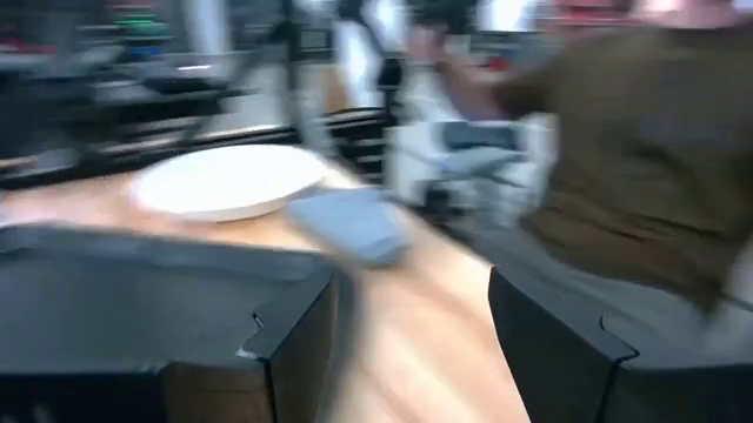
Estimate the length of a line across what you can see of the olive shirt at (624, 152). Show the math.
Actual size ≈ 42.2 cm
Edge pixels: (624, 28), (624, 279)
Size in the image = 279 - 28 = 251 px
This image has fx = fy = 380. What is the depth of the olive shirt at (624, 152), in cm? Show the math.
Distance = focal length · actual size / size in the image = 380 · 42.2 / 251 = 63.9 cm
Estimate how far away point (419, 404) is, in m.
0.261
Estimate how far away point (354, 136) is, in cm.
88.2
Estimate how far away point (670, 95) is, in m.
0.567
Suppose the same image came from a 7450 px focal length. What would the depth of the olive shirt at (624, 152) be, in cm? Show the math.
Distance = focal length · actual size / size in the image = 7450 · 42.2 / 251 = 1252.5 cm
